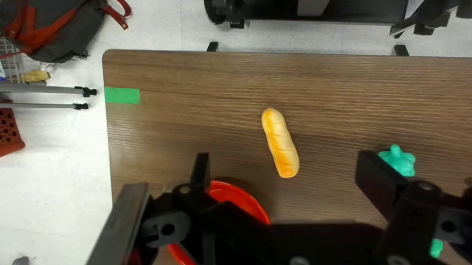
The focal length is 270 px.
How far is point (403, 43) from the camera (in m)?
0.865
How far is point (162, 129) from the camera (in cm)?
42.0
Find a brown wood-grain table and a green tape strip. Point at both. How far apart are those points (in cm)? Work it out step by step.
Brown wood-grain table: at (177, 121), depth ~ 41.3 cm
Green tape strip: at (122, 95), depth ~ 41.7 cm
Offset in the image plane ~ 9.5 cm
Depth offset = 41.7 - 41.3 = 0.4 cm
Straight-line distance = sqrt(offset in the image plane**2 + depth offset**2) = sqrt(9.5**2 + 0.4**2) = 9.5 cm
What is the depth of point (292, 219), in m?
0.413
